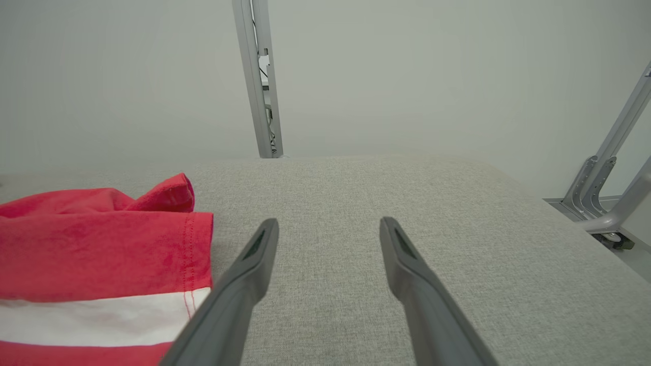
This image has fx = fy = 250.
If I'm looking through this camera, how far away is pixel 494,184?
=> about 33.3 centimeters
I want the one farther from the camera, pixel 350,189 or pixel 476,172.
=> pixel 476,172
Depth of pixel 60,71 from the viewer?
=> about 53.9 centimeters
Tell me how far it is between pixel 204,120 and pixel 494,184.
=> about 63.4 centimeters
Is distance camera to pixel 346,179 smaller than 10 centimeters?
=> no
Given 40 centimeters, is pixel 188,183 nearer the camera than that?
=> yes
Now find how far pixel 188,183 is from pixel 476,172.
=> about 37.4 centimeters
